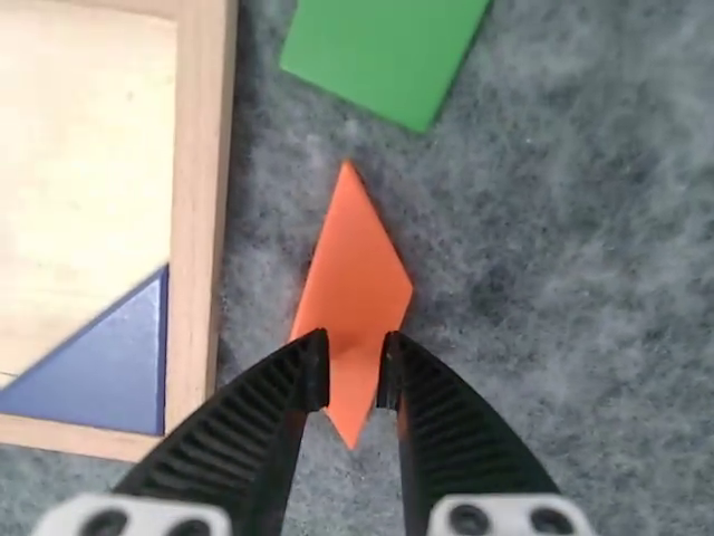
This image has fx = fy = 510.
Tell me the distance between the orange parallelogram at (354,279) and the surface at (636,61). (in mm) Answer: I get 81 mm.
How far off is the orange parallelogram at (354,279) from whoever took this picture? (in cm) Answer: Roughly 13 cm.
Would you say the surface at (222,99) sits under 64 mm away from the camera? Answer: no
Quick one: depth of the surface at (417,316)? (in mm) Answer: It's 136 mm away.
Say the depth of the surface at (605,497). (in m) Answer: Approximately 0.15 m.
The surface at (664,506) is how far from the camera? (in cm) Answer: I'd estimate 15 cm.
